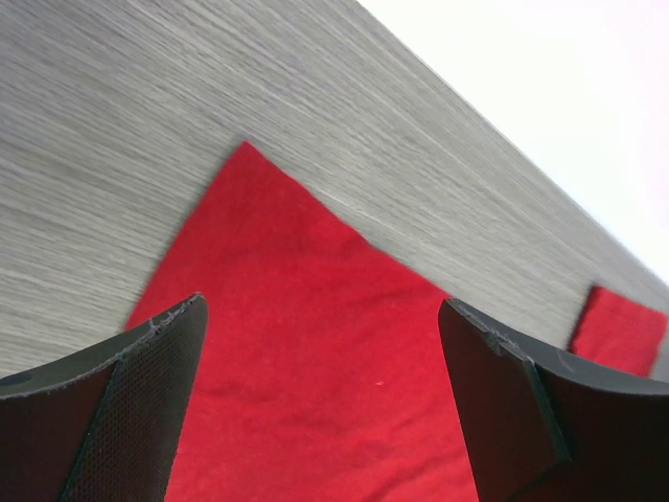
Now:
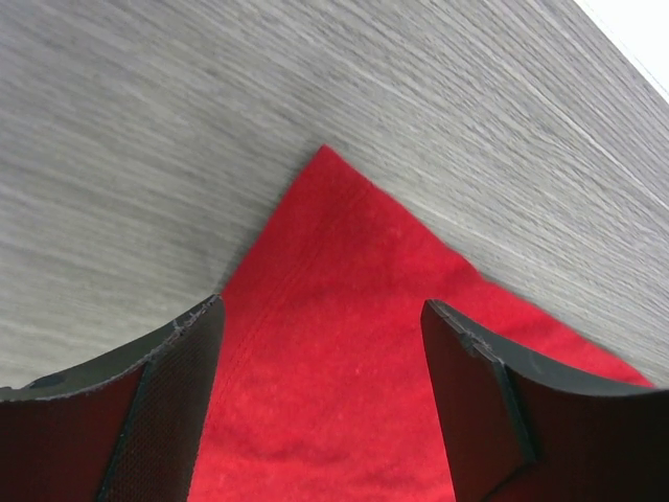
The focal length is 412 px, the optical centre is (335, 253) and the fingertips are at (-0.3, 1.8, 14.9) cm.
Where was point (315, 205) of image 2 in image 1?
[239, 184]
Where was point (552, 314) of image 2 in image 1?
[432, 281]
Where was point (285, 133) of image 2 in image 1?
[216, 132]
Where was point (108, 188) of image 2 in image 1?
[82, 165]
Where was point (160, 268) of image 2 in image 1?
[120, 229]
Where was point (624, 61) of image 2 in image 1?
[458, 95]
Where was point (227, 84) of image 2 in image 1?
[173, 96]
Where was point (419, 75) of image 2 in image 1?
[312, 98]
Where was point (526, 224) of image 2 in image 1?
[403, 209]
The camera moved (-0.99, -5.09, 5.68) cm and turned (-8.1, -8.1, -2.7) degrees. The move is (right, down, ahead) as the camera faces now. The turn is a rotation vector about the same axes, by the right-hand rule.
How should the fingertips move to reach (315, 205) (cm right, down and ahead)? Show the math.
Same point in image 1: (239, 184)
Lens distortion: small
Corrected for the turn = (239, 184) rotated by (8.1, 8.1, 2.7) degrees = (301, 121)
Shift in y = 121 - 205 = -84 px
Pixels from centre = 121 - 253 = -132 px
Depth = (focal length × move down - pixels from centre × move ahead) / shift = (412 × (-5.09) - (-132) × 5.68) / (-84) = (-2097.08 - (-749.76)) / (-84) = -1347.32 / (-84) = 16.0 cm
Right of the camera = (x - centre x) × depth / focal length = (315 - 335) × 16.0 / 412 = -0.8 cm
Down from the camera = (y - centre y) × depth / focal length = (205 - 253) × 16.0 / 412 = -1.9 cm
Offset = (right, down, depth) - fingertips = (-0.8, -1.9, 16.0) - (-0.3, 1.8, 14.9) = (-0.5, -3.7, 1.1) cm
Would the fingertips close on that exact spot? no
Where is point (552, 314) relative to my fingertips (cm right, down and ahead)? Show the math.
Same point in image 1: (432, 281)
Lens distortion: small
Corrected for the turn = (432, 281) rotated by (8.1, 8.1, 2.7) degrees = (496, 229)
Shift in y = 229 - 314 = -85 px
Pixels from centre = 229 - 253 = -24 px
Depth = (focal length × move down - pixels from centre × move ahead) / shift = (412 × (-5.09) - (-24) × 5.68) / (-85) = (-2097.08 - (-136.32)) / (-85) = -1960.76 / (-85) = 23.1 cm
Right of the camera ≈ 12.3 cm
Down from the camera ≈ 3.5 cm
Offset = (right, down, depth) - fingertips = (12.3, 3.5, 23.1) - (-0.3, 1.8, 14.9) = (12.6, 1.7, 8.2) cm
Would the fingertips close on that exact spot? no
